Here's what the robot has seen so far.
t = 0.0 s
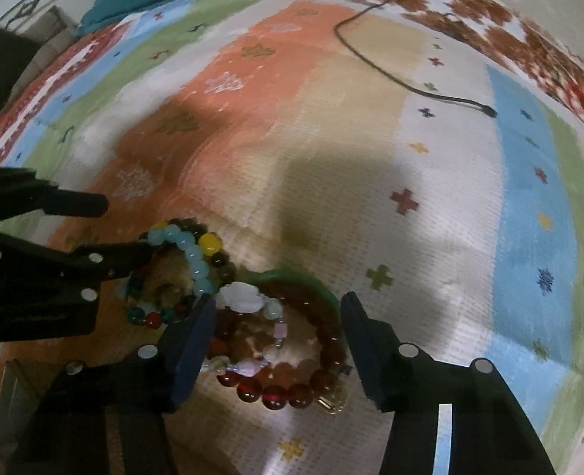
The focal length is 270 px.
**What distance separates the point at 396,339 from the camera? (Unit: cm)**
8.4

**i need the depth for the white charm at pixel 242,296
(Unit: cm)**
13.2

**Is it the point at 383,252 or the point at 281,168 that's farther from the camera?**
point at 281,168

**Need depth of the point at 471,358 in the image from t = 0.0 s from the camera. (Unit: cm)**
12.4

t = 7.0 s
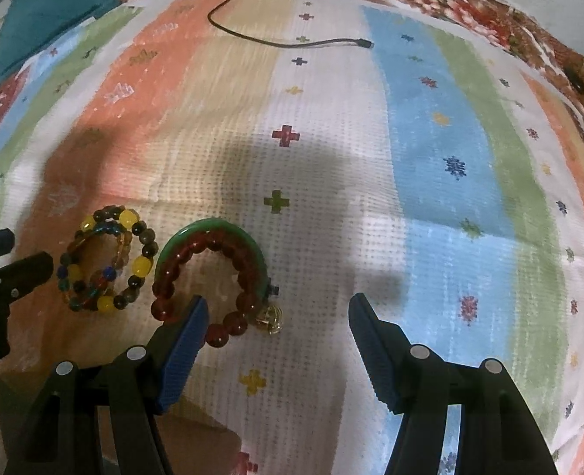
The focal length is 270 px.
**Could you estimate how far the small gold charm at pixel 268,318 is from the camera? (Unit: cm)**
14.9

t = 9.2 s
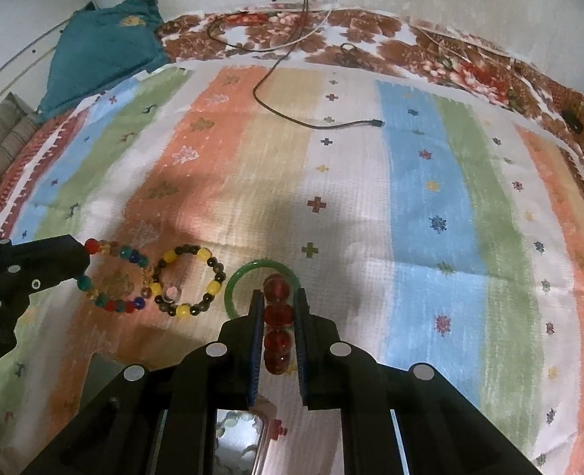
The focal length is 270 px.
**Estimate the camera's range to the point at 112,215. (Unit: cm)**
28.6

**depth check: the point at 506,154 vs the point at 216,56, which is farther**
point at 216,56

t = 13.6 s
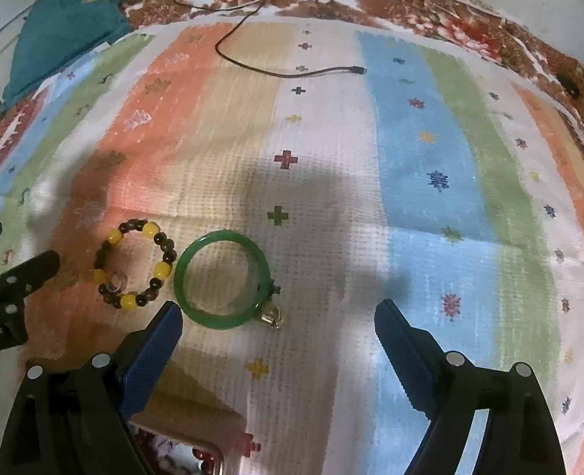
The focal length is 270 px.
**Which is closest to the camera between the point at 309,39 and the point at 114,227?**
point at 114,227

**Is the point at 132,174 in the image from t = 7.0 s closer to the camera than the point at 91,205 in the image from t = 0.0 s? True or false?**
False.

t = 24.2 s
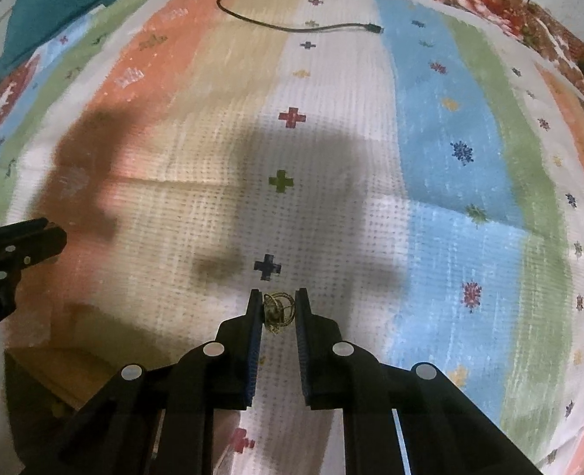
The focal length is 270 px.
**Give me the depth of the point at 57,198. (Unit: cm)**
17.2

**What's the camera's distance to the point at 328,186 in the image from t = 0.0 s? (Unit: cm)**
17.5

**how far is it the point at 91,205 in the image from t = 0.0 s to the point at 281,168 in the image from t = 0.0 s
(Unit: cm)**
14.1

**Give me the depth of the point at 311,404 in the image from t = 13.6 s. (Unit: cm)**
15.1

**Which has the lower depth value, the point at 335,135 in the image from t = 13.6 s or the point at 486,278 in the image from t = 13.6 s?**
point at 486,278 in the image from t = 13.6 s

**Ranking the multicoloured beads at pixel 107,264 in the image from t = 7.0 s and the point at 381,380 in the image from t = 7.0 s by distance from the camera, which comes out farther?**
multicoloured beads at pixel 107,264 in the image from t = 7.0 s

